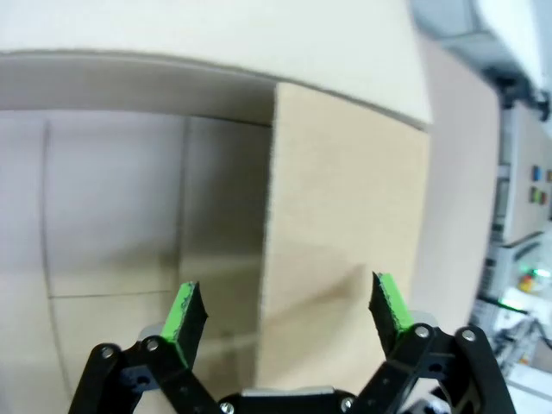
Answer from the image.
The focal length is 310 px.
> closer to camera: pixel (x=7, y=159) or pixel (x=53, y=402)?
pixel (x=7, y=159)
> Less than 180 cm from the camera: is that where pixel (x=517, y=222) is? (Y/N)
Y
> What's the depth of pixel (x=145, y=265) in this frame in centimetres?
19.9
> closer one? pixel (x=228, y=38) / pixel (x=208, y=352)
pixel (x=228, y=38)
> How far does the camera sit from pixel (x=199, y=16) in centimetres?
9.9
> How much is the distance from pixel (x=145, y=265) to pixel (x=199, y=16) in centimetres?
16.0
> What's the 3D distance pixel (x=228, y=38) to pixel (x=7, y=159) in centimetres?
15.6
